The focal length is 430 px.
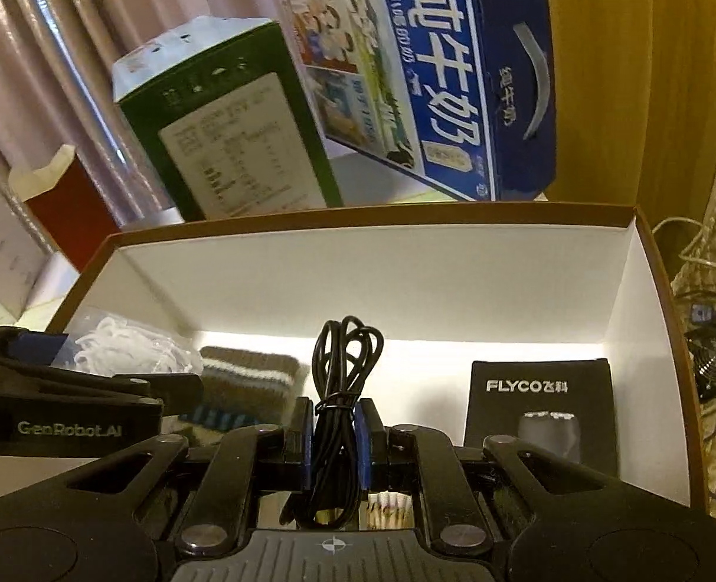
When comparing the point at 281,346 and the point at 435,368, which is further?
the point at 281,346

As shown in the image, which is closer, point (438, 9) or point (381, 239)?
point (381, 239)

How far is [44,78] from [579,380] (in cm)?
147.9

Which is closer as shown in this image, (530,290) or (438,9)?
(530,290)

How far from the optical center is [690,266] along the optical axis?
0.59 meters

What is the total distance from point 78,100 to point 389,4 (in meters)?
1.20

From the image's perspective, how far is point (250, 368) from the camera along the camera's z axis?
0.970ft

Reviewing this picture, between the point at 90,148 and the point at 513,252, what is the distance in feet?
4.58

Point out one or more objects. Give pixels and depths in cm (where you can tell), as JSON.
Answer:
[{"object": "case", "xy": [128, 349], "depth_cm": 19.9}, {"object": "coiled black cable", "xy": [343, 361]}, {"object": "black FLYCO package", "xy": [541, 385], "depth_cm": 21.0}]

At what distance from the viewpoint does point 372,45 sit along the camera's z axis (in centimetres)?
34.1

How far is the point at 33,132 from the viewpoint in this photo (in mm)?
1085

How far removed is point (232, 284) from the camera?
294mm

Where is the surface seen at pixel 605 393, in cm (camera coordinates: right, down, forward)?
(12.8, 5.1, 19.7)

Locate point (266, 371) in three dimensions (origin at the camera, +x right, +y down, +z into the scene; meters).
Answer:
(-0.062, 0.055, 0.292)

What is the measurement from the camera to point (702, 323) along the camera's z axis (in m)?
0.55

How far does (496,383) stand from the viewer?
21.8 cm

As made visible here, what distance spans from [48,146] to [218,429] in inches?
54.89

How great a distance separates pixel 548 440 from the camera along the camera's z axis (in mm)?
190
